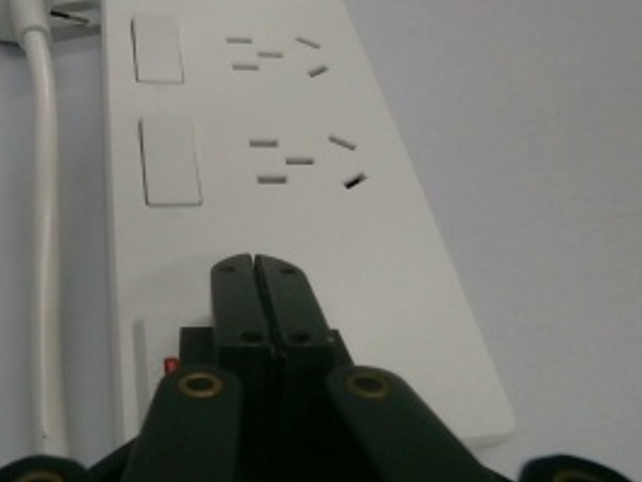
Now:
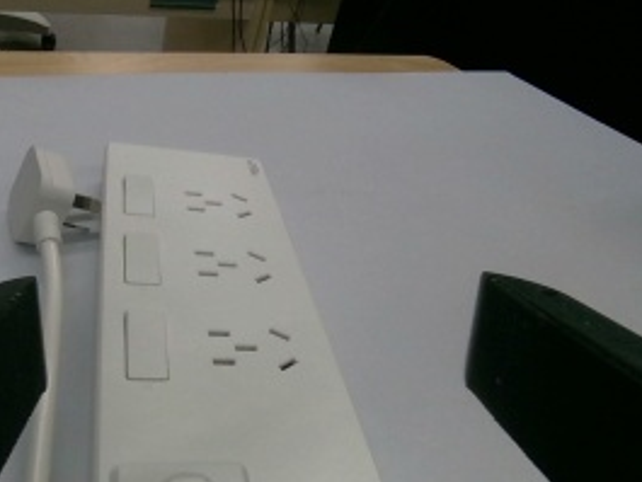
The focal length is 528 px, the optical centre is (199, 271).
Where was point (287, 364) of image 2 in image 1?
[353, 180]
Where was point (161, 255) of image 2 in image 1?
[182, 44]
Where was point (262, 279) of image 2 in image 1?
[317, 73]
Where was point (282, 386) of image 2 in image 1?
[347, 208]
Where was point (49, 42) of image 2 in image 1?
out of view
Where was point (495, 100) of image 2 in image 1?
out of view
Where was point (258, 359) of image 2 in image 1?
[315, 175]
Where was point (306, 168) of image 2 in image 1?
out of view
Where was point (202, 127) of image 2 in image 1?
out of view
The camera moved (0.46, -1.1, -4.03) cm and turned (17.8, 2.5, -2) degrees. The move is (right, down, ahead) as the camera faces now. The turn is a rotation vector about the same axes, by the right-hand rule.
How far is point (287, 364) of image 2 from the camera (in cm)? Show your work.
Match in image 1: (353, 180)
Lens distortion: small
Corrected for the turn = (353, 180) rotated by (-17.8, -2.5, 2) degrees = (328, 350)
Disparity in x = 328 - 287 = 41 px
Pixels from centre = 328 - 199 = 129 px
Depth = (focal length * move right - pixels from centre * move ahead) / disparity = (528 * 0.46 - 129 * (-4.03)) / 41 = (242.88 - (-519.87)) / 41 = 762.75 / 41 = 18.6 cm
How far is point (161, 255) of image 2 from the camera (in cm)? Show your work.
Match in image 1: (182, 44)
Lens distortion: small
Corrected for the turn = (182, 44) rotated by (-17.8, -2.5, 2) degrees = (166, 219)
Disparity in y = 219 - 255 = -36 px
Pixels from centre = 219 - 271 = -52 px
Depth = (focal length * move down - pixels from centre * move ahead) / disparity = (528 * (-1.1) - (-52) * (-4.03)) / (-36) = (-580.8 - 209.56) / (-36) = -790.36 / (-36) = 22.0 cm
